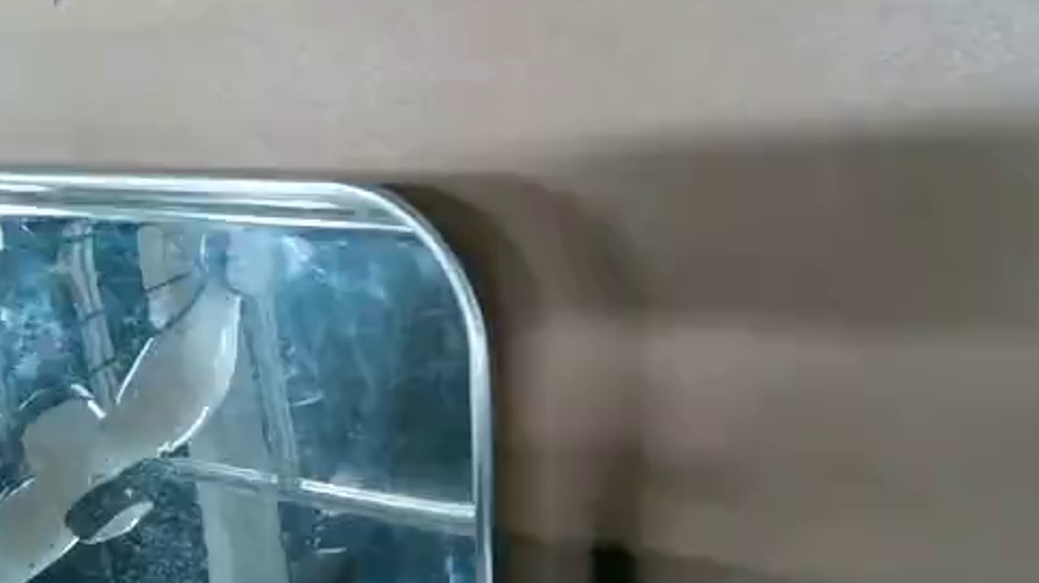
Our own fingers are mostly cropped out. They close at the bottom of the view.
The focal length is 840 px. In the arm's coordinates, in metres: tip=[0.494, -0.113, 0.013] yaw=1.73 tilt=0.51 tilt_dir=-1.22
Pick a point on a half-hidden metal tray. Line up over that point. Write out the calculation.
Half-hidden metal tray: at (127, 394)
Where the gripper would land: (493, 564)
Offset right in the image ~ -0.107 m
Offset up in the image ~ 0.017 m
Image right, in the arm's axes = (cos(yaw), sin(yaw)) = (cos(1.73), sin(1.73)) = (-0.159, 0.987)
Image up, in the arm's axes = (-sin(yaw), cos(yaw)) = (-0.987, -0.159)
Move = offset right * image right + offset up * image up = -0.107 * (-0.159, 0.987) + 0.017 * (-0.987, -0.159) = (0.000, -0.108) m
Target = tip + move = (0.494, -0.113) + (0.000, -0.108) = (0.494, -0.221) m
Distance to move = sqrt(0.000**2 + (-0.108)**2) = 0.108 m
Lined up already (within 0.02 m)? 0.108 >= 0.02, so no
